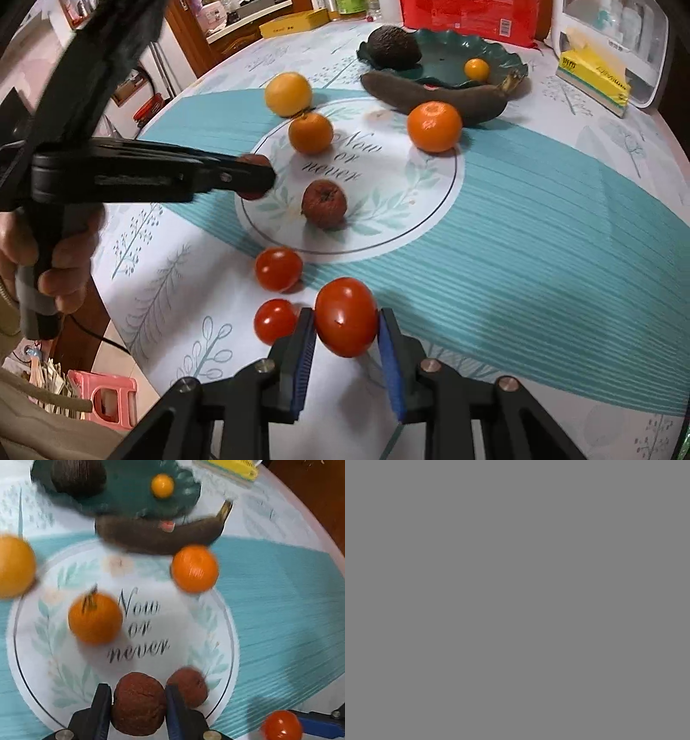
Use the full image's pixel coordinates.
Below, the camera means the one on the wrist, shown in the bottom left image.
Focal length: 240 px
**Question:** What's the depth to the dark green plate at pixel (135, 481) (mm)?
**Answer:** 313 millimetres.

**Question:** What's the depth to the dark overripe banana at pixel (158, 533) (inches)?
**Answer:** 8.8 inches.

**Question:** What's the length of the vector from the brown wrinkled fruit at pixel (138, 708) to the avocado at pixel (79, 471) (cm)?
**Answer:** 24.2 centimetres.

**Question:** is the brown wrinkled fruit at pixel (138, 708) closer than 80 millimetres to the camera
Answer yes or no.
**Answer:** No.

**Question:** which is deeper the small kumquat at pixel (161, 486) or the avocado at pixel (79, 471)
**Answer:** The small kumquat.

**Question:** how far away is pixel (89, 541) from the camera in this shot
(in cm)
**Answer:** 22.8 centimetres.

